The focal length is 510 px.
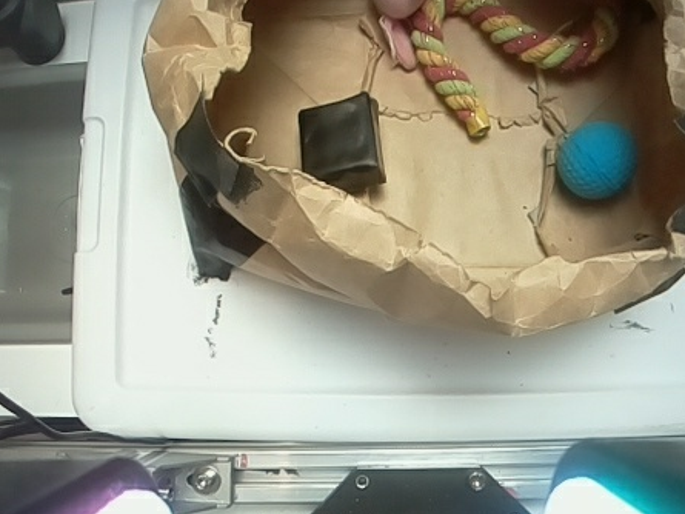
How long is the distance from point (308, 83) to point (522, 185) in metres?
0.137

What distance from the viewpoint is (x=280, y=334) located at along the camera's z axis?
27.9cm

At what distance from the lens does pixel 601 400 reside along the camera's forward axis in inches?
10.49

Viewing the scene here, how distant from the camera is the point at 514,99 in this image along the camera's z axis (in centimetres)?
29.8

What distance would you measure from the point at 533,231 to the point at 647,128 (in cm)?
7.8

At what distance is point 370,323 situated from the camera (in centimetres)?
27.8

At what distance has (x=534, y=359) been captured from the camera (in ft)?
0.893

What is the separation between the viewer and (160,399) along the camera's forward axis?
27.5cm

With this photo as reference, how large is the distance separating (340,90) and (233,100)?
6.3cm

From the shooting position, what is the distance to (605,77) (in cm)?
28.9

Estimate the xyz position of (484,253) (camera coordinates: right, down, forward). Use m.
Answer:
(0.078, -0.002, 0.281)

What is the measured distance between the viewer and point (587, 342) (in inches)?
10.75

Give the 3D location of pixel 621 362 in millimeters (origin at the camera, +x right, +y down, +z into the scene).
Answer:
(154, 57, 271)

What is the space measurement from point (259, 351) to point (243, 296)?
0.032 m

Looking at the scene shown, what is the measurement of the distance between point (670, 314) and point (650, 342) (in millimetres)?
20

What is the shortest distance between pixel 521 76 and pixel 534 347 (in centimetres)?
15.6

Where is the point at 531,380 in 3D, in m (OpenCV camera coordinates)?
(0.103, 0.067, 0.270)

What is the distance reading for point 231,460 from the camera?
0.910ft
